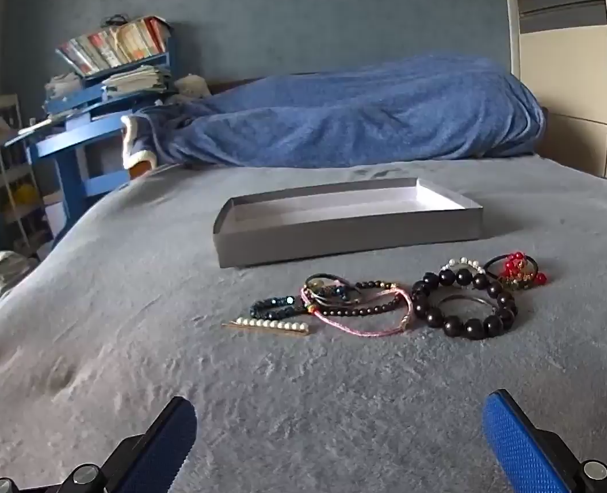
In this photo, of the surface at (362, 278) and the surface at (171, 237), the more distant one is the surface at (171, 237).
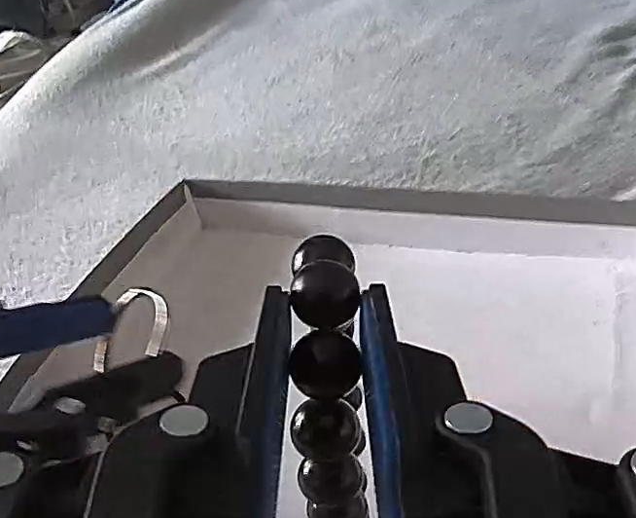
In this photo, of the surface at (367, 121) and the surface at (77, 351), the more distant one is the surface at (367, 121).
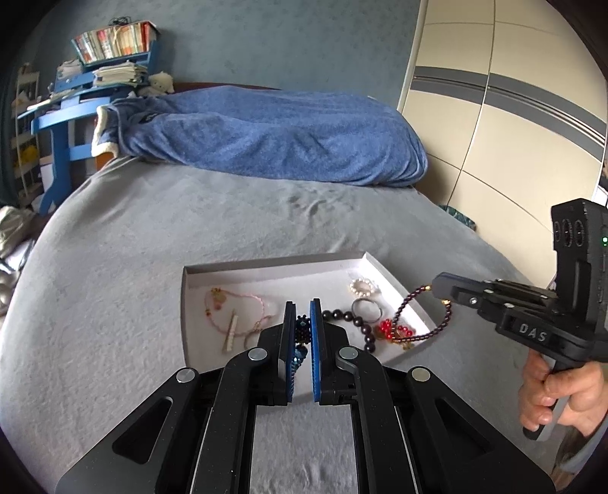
In this photo, of the surface at (279, 178) and the surface at (280, 279), the more distant one is the surface at (279, 178).
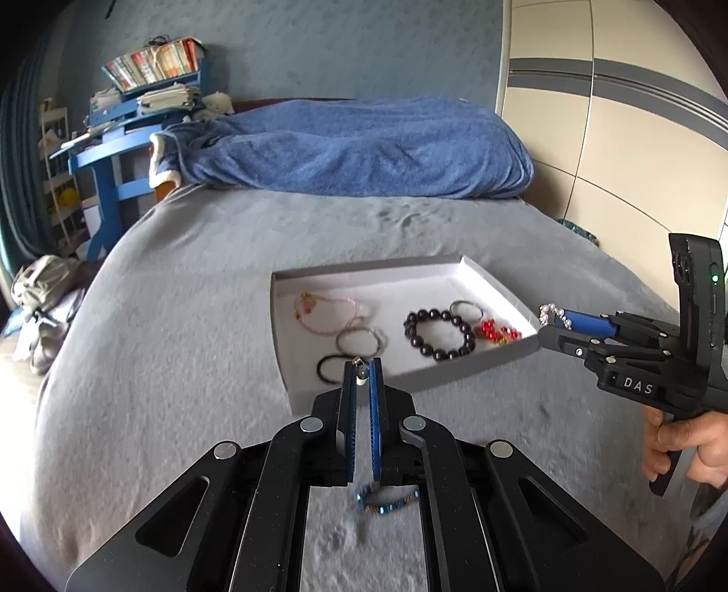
In this photo, of the surface at (125, 283) and the surface at (162, 398), the more distant one is the surface at (125, 283).
